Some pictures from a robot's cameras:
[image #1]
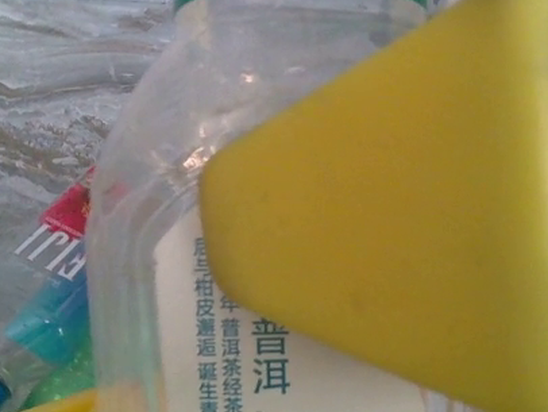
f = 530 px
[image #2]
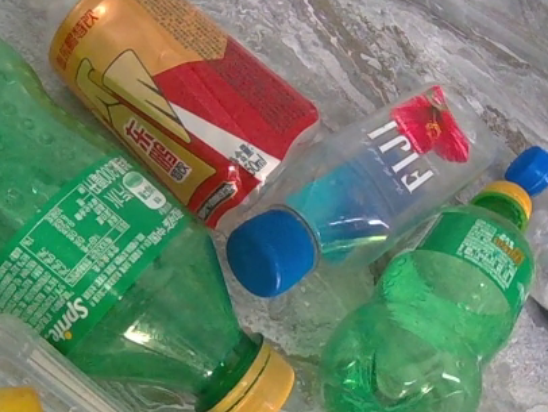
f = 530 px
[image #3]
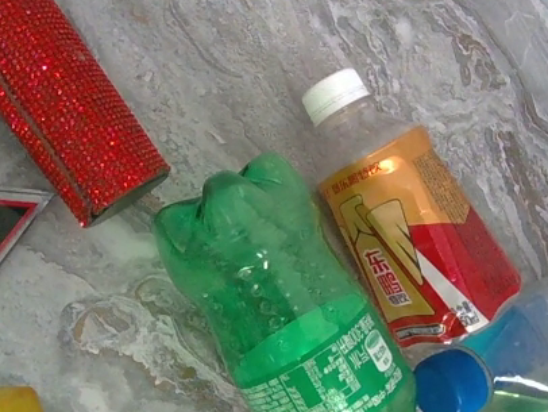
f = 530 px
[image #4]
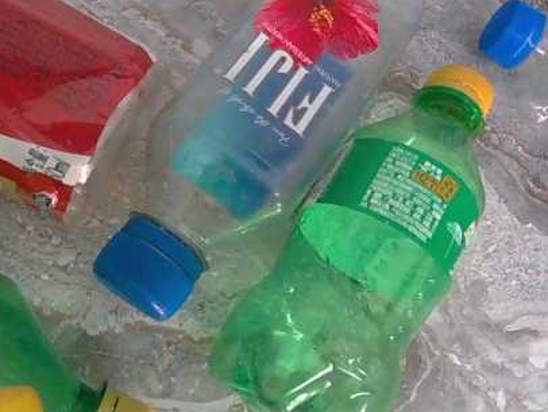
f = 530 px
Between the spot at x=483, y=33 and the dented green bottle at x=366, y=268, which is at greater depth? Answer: spot at x=483, y=33
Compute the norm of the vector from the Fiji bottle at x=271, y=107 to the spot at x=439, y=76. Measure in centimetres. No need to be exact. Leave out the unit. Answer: 9
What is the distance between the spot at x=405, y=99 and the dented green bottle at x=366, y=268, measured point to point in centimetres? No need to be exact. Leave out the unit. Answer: 12
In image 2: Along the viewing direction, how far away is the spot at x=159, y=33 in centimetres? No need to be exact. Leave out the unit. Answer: 19
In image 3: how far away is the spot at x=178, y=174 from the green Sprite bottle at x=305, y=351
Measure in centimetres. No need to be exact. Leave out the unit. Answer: 10
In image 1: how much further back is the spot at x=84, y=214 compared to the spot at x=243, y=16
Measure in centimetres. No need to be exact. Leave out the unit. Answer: 21
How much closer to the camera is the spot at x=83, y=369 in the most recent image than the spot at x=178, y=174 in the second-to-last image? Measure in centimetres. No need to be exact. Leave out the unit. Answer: 5
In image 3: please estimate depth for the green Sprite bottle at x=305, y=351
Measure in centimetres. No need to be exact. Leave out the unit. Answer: 18
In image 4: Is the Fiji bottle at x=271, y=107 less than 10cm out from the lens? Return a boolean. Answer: false
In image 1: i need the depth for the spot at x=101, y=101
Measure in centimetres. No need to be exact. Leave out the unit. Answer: 42
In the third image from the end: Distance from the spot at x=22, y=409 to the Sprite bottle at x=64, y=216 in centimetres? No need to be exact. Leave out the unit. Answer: 6
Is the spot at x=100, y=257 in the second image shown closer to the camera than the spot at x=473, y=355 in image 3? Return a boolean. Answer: true
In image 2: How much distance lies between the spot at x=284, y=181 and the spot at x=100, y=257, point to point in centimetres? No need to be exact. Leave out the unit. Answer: 8
